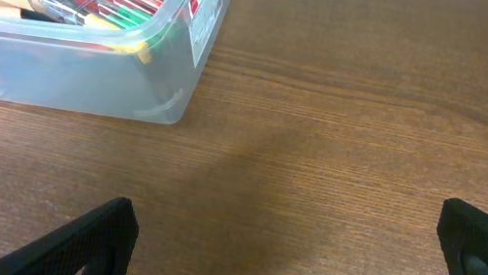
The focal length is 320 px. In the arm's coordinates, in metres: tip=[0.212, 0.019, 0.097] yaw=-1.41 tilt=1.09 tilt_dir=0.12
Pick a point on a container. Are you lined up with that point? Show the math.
Container: pixel (42, 70)
Spot straight below the gripper: below the picture
Gap right in the picture ≈ -0.152 m
Gap up in the picture ≈ 0.103 m
Picture right, in the arm's axes = (cos(yaw), sin(yaw)) = (cos(-1.41), sin(-1.41)) = (0.160, -0.987)
Picture up, in the arm's axes = (-sin(yaw), cos(yaw)) = (0.987, 0.160)
Move = gap right · picture right + gap up · picture up = -0.152 · (0.160, -0.987) + 0.103 · (0.987, 0.160) = (0.077, 0.167) m
New position = tip + move = (0.212, 0.019) + (0.077, 0.167) = (0.289, 0.186) m
Length of the move = √(0.077² + 0.167²) = 0.184 m
Lined up (within 0.02 m)? 0.184 ≥ 0.02, so no
